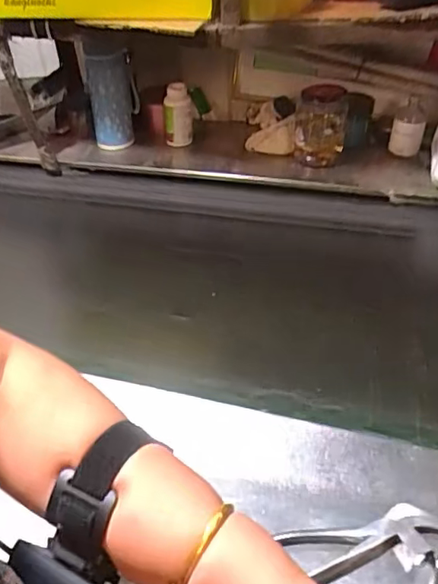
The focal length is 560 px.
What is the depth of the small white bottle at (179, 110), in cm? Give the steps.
Endpoints: (176, 82), (180, 147)
Actual size ≈ 12.0 cm
Size in pixels = √((180 − 176)² + (147 − 82)²) = 65 px
Depth = focal length × actual size ÷ size in pixels = 560 × 12.0 ÷ 65 = 103.4 cm
